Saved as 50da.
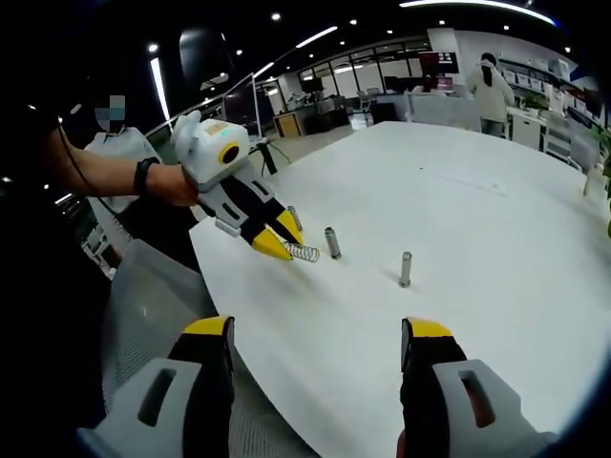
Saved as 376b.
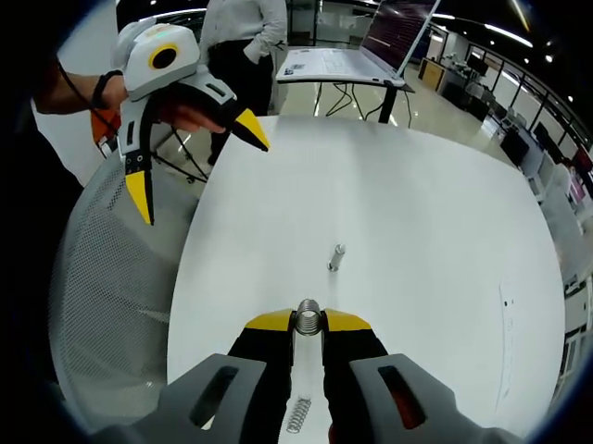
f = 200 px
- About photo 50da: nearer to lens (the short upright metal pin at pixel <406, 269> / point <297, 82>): short upright metal pin at pixel <406, 269>
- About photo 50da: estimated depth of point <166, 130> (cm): 443
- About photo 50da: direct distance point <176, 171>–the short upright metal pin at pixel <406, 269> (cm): 32
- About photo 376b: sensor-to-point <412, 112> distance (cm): 214
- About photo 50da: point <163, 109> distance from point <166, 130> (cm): 79
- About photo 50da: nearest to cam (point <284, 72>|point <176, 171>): point <176, 171>
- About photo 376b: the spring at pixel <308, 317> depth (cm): 11
